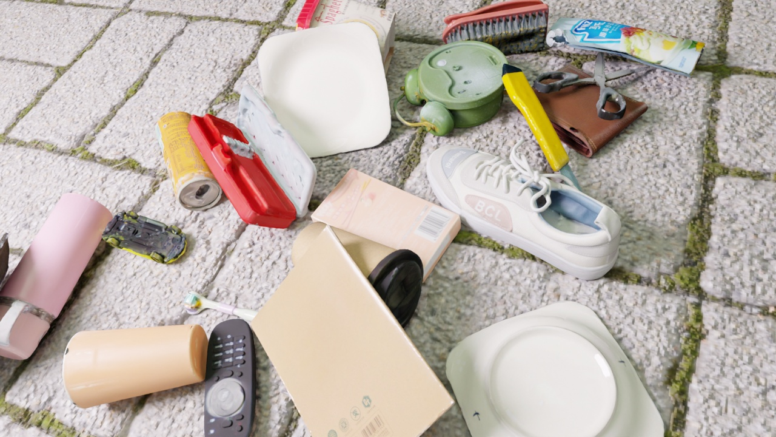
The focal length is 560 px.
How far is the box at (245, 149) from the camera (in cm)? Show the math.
Opposite edges: (209, 114), (285, 228)
Actual size across the line of sight ≈ 17.1 cm
Apparent size = √((285 - 209)² + (228 - 114)²) = 137 px
Depth = focal length · actual size / apparent size = 560 · 17.1 / 137 = 69.9 cm
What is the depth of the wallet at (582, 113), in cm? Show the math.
Opposite edges: (581, 154), (643, 102)
Actual size across the line of sight ≈ 10.2 cm
Apparent size = √((643 - 581)² + (154 - 102)²) = 81 px
Depth = focal length · actual size / apparent size = 560 · 10.2 / 81 = 70.5 cm
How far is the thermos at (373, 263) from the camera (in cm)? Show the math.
Opposite edges: (303, 229), (420, 297)
Actual size across the line of sight ≈ 14.2 cm
Apparent size = √((420 - 303)² + (297 - 229)²) = 135 px
Depth = focal length · actual size / apparent size = 560 · 14.2 / 135 = 58.9 cm
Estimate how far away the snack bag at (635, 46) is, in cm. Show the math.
Opposite edges: (552, 26), (699, 58)
Actual size across the line of sight ≈ 19.7 cm
Apparent size = √((699 - 552)² + (58 - 26)²) = 150 px
Depth = focal length · actual size / apparent size = 560 · 19.7 / 150 = 73.5 cm
